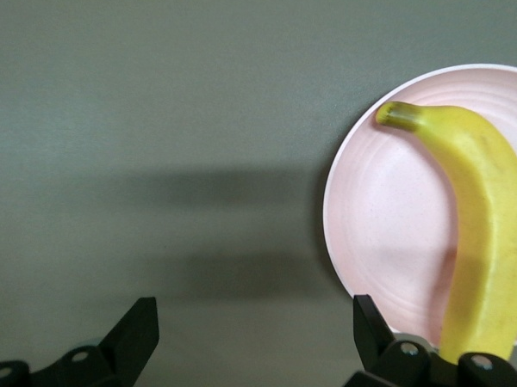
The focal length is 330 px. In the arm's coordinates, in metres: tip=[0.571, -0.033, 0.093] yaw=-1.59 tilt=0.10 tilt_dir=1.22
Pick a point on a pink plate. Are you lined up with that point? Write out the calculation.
Pink plate: at (389, 205)
Spot straight below the gripper: (274, 248)
Offset right in the image ≈ 0.087 m
Offset up in the image ≈ 0.034 m
Image right, in the arm's axes = (cos(yaw), sin(yaw)) = (cos(-1.59), sin(-1.59)) = (-0.019, -1.000)
Image up, in the arm's axes = (-sin(yaw), cos(yaw)) = (1.000, -0.019)
Move = offset right × image right + offset up × image up = 0.087 × (-0.019, -1.000) + 0.034 × (1.000, -0.019) = (0.032, -0.088) m
Target = tip + move = (0.571, -0.033) + (0.032, -0.088) = (0.603, -0.121) m
Distance to move = √(0.032² + (-0.088)²) = 0.094 m
Lined up (within 0.02 m)? 0.094 ≥ 0.02, so no
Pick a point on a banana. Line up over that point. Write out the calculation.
Banana: at (481, 165)
Spot straight below the gripper: (274, 248)
Offset right in the image ≈ 0.134 m
Offset up in the image ≈ 0.065 m
Image right, in the arm's axes = (cos(yaw), sin(yaw)) = (cos(-1.59), sin(-1.59)) = (-0.019, -1.000)
Image up, in the arm's axes = (-sin(yaw), cos(yaw)) = (1.000, -0.019)
Move = offset right × image right + offset up × image up = 0.134 × (-0.019, -1.000) + 0.065 × (1.000, -0.019) = (0.062, -0.135) m
Target = tip + move = (0.571, -0.033) + (0.062, -0.135) = (0.633, -0.168) m
Distance to move = √(0.062² + (-0.135)²) = 0.149 m
Lined up already (within 0.02 m)? 0.149 ≥ 0.02, so no
